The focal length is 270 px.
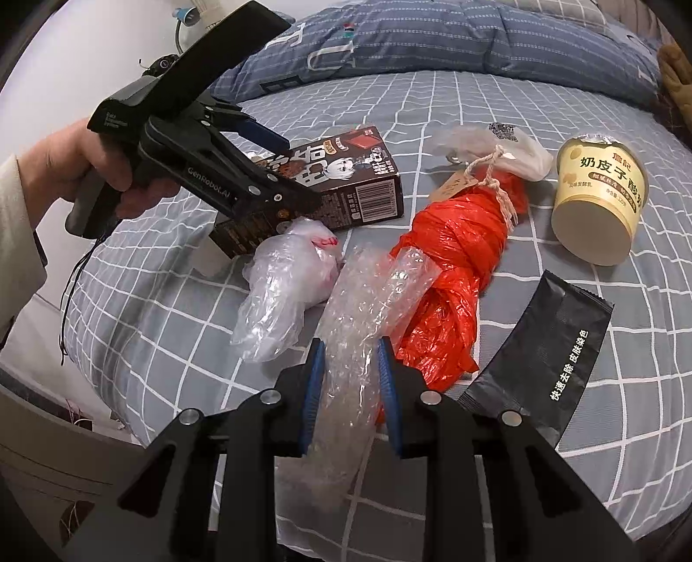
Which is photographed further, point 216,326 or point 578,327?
point 216,326

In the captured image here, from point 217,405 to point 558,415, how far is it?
20.3cm

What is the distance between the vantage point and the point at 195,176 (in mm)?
115

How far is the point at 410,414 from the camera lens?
6.9 centimetres

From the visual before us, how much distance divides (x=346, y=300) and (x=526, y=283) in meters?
0.122

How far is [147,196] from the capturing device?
0.147 m

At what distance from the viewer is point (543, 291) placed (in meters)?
0.134

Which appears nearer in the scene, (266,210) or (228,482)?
(228,482)

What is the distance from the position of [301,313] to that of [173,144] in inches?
4.59

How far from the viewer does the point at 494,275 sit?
0.516ft

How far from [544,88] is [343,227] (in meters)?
0.635

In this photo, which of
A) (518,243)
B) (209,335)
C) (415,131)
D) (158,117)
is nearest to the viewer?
(158,117)

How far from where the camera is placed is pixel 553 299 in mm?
129

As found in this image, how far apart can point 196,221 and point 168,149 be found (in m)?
0.220

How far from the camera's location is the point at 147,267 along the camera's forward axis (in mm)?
279

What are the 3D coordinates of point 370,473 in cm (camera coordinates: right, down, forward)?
(1.1, 9.6, 10.9)

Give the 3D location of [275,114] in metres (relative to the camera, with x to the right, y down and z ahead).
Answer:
(-0.166, -0.387, 0.525)

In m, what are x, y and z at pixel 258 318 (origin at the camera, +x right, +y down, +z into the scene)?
(-0.048, 0.021, 0.141)

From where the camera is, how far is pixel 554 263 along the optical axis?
14.8 cm

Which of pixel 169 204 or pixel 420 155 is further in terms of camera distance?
pixel 169 204

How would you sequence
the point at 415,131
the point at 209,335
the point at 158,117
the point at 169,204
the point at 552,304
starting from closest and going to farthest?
the point at 158,117 → the point at 552,304 → the point at 209,335 → the point at 415,131 → the point at 169,204

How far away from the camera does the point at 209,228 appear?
0.885ft

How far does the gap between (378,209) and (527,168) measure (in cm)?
11.9
